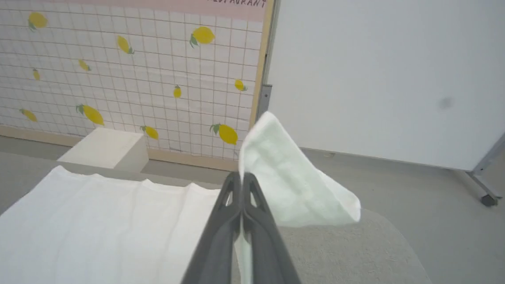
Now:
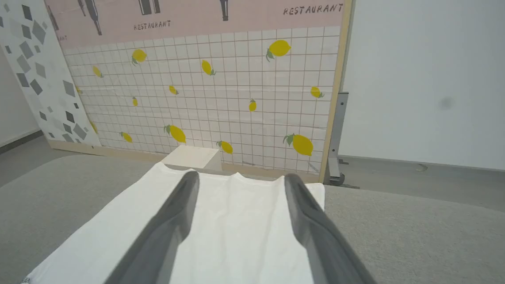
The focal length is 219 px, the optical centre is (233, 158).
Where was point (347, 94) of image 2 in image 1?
[270, 86]
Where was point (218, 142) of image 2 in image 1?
[141, 127]
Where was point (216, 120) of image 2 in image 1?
[138, 104]
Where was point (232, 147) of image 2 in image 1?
[157, 132]
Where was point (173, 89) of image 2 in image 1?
[84, 64]
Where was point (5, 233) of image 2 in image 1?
out of view
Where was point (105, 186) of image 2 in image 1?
out of view
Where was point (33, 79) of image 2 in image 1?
out of view
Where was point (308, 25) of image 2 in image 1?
[232, 16]
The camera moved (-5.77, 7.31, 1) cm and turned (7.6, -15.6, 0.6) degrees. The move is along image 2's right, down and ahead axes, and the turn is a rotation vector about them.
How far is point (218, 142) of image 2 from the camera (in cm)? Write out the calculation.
Match in image 1: (141, 127)
Lens distortion: small
Corrected for the turn = (141, 127) rotated by (-7.6, 15.6, -0.6) degrees = (206, 158)
Parallax in y = 158 - 142 = 16 px
Pixels from centre = 158 - 158 = 0 px
Depth = (focal length · move down - pixels from centre · move ahead) / parallax = (219 · 7.31 - 0 · 1) / 16 = (1600.89 - 0) / 16 = 1600.89 / 16 = 100.1 cm
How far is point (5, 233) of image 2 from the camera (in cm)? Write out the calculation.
Match in image 1: out of view, so can't triangulate
Depth ≈ 34.4 cm
